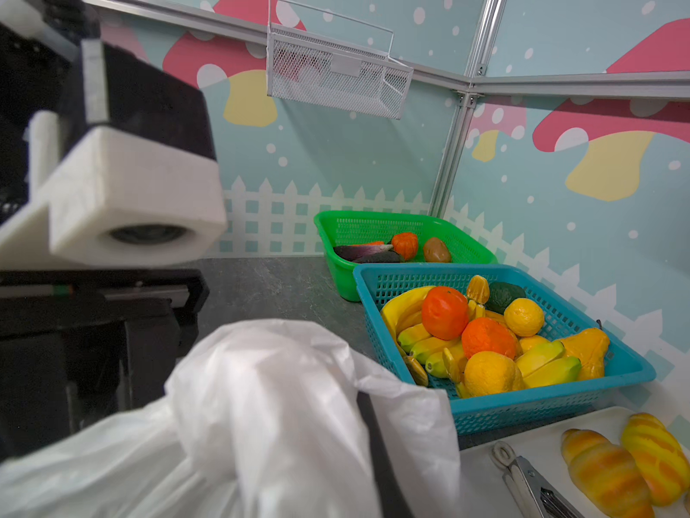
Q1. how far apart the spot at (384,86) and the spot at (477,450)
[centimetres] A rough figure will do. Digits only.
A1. 56

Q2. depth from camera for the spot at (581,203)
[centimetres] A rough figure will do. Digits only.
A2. 49

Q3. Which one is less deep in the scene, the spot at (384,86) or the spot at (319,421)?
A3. spot at (319,421)

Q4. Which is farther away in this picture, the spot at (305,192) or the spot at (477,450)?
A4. spot at (305,192)

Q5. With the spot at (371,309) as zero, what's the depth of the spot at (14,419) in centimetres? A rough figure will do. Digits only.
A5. -31

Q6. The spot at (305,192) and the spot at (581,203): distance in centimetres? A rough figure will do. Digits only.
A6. 56

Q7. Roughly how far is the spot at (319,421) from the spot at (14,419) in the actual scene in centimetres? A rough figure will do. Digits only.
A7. 9

